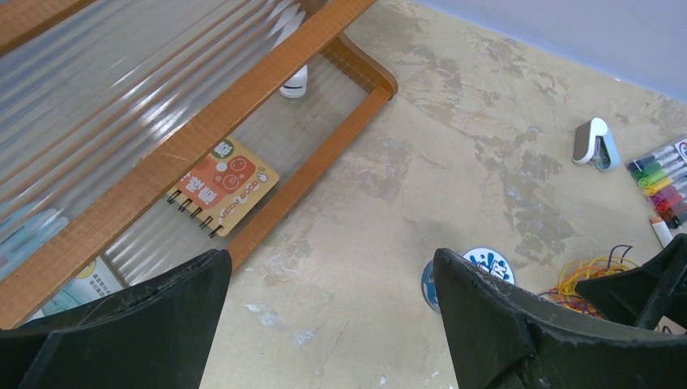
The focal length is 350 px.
Question: What's the camera's distance to the point at 127,83? Measure in m. No need to be exact. Format: JSON
Answer: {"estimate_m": 0.36}

Question: Along the viewing direction, how far away is the point at 154,173? Measure in m. No need to be exact. Format: JSON
Answer: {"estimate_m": 0.19}

Question: Guess how far the orange notebook is from the lens. Measure in m. No need to be exact. Format: JSON
Answer: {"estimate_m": 0.32}

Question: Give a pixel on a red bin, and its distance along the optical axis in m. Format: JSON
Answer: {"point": null, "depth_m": null}

